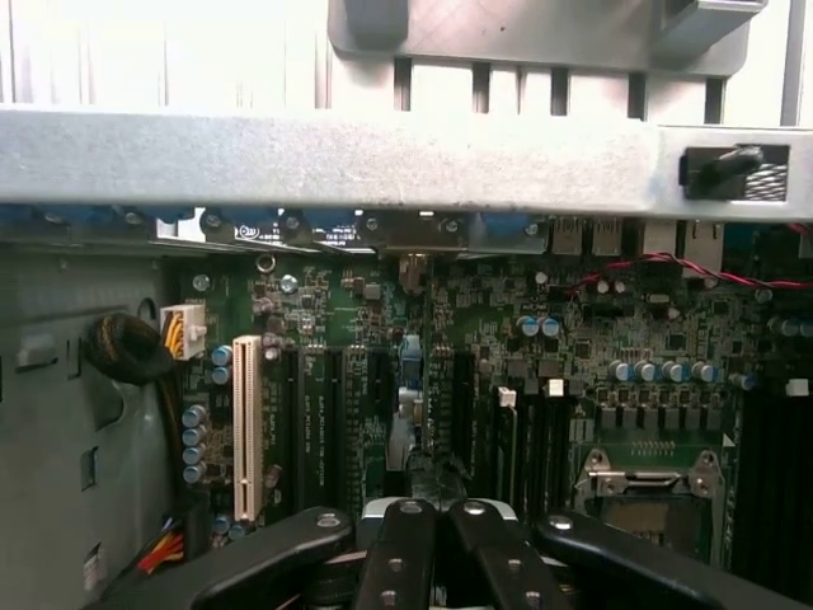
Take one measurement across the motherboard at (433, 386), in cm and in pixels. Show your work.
Physical size ≈ 27.7 cm
Edges: (182, 379), (747, 396)
Size in pixels = √((747 - 182)² + (396 - 379)²) = 565 px
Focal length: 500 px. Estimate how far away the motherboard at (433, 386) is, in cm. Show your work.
Distance = focal length × physical size / size in pixels = 500 × 27.7 / 565 = 24.5 cm
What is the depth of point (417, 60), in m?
0.248
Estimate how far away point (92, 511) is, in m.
0.186
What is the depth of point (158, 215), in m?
0.119
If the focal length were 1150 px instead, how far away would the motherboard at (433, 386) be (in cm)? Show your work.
Distance = focal length × physical size / size in pixels = 1150 × 27.7 / 565 = 56.4 cm
